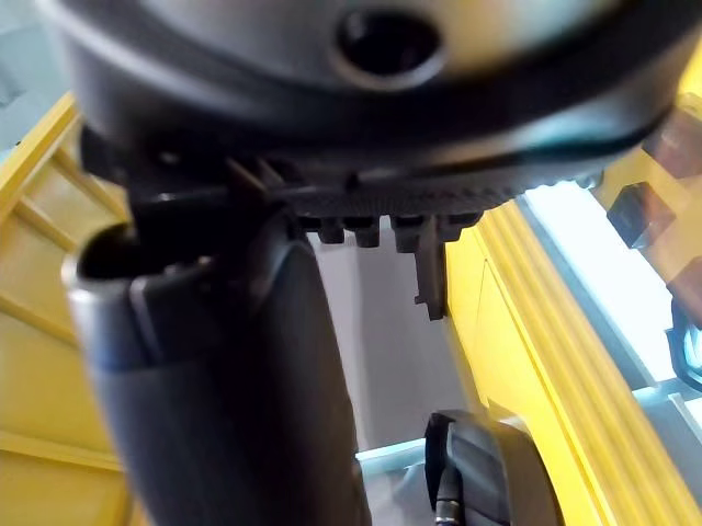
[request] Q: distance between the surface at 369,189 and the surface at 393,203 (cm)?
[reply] 0.8
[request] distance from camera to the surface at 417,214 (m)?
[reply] 0.077
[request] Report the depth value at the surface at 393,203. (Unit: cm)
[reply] 7.2
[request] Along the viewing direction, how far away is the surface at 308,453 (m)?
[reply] 0.064
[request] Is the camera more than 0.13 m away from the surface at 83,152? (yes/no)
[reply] no
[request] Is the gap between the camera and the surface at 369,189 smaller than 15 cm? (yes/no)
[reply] yes
